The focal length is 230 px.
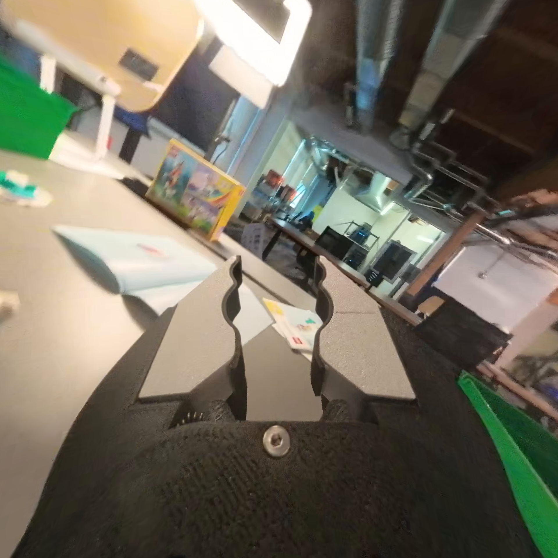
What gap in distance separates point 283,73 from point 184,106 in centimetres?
132.8

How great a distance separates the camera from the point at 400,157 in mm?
4486

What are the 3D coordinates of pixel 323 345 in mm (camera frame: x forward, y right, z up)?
(77, 15, -22)

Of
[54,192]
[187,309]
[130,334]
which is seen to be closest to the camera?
[187,309]

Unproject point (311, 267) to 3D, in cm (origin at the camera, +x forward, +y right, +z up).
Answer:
(307.6, 42.6, 15.5)

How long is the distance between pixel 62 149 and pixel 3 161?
0.217m

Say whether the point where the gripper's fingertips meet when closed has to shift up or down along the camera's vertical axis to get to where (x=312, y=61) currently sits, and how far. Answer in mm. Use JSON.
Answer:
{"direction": "up", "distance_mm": 3724}

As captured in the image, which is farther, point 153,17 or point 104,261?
point 153,17

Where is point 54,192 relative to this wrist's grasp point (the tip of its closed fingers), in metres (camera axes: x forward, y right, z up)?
(0.185, -0.324, 0.112)

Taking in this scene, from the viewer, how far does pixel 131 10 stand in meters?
0.449

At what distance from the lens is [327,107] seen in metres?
4.757

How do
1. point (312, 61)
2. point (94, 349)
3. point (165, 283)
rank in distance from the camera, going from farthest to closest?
point (312, 61) > point (165, 283) > point (94, 349)

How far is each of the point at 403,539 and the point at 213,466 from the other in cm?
3.5

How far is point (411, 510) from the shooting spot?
41mm

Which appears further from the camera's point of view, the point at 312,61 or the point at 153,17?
the point at 312,61

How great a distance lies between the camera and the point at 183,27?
0.452 metres

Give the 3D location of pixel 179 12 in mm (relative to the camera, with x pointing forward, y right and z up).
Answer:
(452, -192, 514)

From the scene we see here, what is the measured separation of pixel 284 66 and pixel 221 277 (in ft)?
2.102

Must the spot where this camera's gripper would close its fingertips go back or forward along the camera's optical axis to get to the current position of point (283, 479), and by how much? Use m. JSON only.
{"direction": "back", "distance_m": 0.109}

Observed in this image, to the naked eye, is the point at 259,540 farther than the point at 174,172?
No

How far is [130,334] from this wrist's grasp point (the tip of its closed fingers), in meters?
0.151

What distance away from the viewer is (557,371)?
12.618ft

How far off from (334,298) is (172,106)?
6.807 ft

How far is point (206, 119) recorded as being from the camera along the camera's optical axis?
60.83 inches

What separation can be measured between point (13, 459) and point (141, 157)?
3.794 metres

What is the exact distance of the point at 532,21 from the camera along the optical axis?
1988mm

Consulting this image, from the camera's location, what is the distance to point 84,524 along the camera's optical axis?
4.0cm
